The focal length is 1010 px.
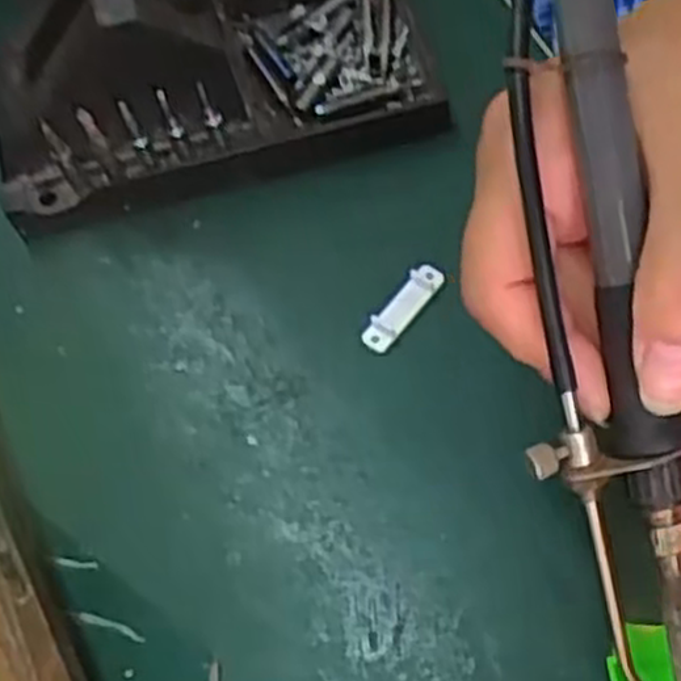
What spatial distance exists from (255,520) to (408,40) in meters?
0.19

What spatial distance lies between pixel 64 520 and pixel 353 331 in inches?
4.41

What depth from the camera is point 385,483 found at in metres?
0.33

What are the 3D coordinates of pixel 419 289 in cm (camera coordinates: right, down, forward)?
(2.8, -1.7, 35.7)

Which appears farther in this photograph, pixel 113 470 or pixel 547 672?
pixel 113 470

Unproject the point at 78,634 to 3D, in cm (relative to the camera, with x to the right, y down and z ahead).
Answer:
(-8.0, 9.1, 31.7)

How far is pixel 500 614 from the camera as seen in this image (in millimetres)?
299

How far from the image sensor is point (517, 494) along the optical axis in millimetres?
316

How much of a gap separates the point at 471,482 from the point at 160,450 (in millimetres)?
103

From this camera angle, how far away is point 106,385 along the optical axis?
35.9 cm

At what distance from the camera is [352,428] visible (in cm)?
33.8

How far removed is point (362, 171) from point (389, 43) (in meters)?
0.05

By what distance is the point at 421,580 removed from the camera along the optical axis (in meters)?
0.31

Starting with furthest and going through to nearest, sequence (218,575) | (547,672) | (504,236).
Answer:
(218,575) → (547,672) → (504,236)

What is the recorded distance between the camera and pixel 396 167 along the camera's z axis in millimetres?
395

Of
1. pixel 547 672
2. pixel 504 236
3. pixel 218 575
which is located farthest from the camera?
pixel 218 575

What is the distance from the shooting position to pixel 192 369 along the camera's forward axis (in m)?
0.36

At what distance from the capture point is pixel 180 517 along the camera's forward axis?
333mm

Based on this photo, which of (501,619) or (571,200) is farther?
(501,619)

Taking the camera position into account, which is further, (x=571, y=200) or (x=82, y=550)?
(x=82, y=550)

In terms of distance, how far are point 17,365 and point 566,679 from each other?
0.21 metres

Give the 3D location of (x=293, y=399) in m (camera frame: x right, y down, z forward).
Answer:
(-0.015, 0.021, 0.346)

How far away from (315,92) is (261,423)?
0.431ft
